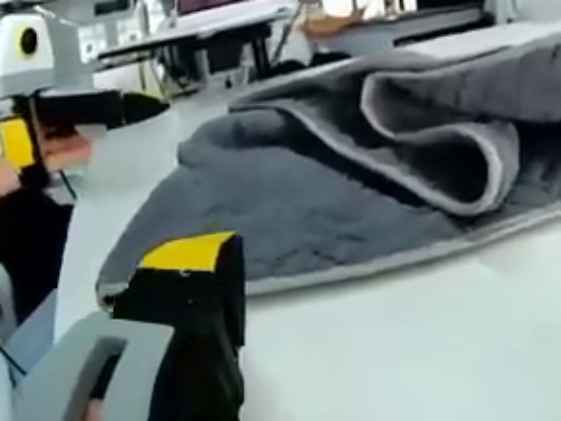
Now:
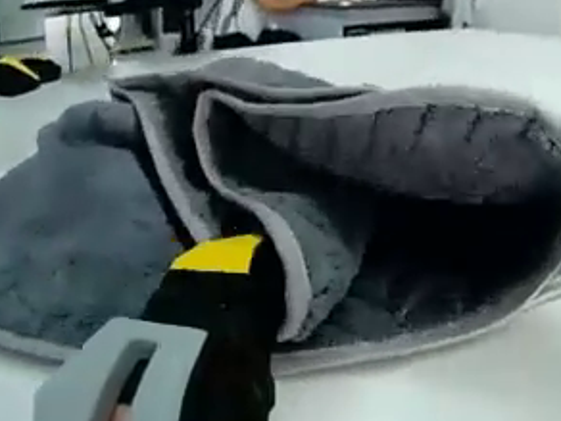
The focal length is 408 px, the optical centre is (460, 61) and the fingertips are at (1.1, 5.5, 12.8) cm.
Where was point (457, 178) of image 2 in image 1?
out of view
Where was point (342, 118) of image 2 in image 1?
[498, 64]
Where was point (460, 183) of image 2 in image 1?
out of view
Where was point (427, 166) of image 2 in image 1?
[556, 90]
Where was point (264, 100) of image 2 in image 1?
[430, 69]
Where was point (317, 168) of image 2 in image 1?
[475, 110]
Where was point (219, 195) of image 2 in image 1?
[406, 142]
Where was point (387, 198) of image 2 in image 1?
[526, 124]
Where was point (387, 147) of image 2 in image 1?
[528, 81]
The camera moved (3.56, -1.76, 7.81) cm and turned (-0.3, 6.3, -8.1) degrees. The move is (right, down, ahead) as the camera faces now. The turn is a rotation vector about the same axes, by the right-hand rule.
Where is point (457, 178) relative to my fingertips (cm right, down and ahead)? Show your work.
In image 1: out of view, so can't triangulate
Estimated depth ≈ 13.9 cm
Right of the camera = (x − centre x) × depth / focal length = (457 − 460) × 13.9 / 408 = -0.1 cm
Down from the camera = (y − centre y) × depth / focal length = (178 − 61) × 13.9 / 408 = 4.0 cm
Offset = (right, down, depth) − fingertips = (-0.1, 4.0, 13.9) − (1.1, 5.5, 12.8) = (-1.2, -1.5, 1.1) cm
Between the fingers? maybe
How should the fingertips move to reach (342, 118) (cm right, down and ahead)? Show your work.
In image 1: (498, 64)
Lens distortion: small
Corrected for the turn = (498, 64) rotated by (0.3, -6.3, 8.1) degrees = (453, 64)
Parallax in x = 453 − 342 = 111 px
Pixels from centre = 453 − 460 = -7 px
Depth = (focal length × move right − pixels from centre × move ahead) / parallax = (408 × 3.56 − (-7) × 7.81) / 111 = (1452.48 − (-54.67)) / 111 = 1507.15 / 111 = 13.6 cm
Right of the camera = (x − centre x) × depth / focal length = (342 − 460) × 13.6 / 408 = -3.9 cm
Down from the camera = (y − centre y) × depth / focal length = (118 − 61) × 13.6 / 408 = 1.9 cm
Offset = (right, down, depth) − fingertips = (-3.9, 1.9, 13.6) − (1.1, 5.5, 12.8) = (-5.0, -3.6, 0.8) cm
Between the fingers? no
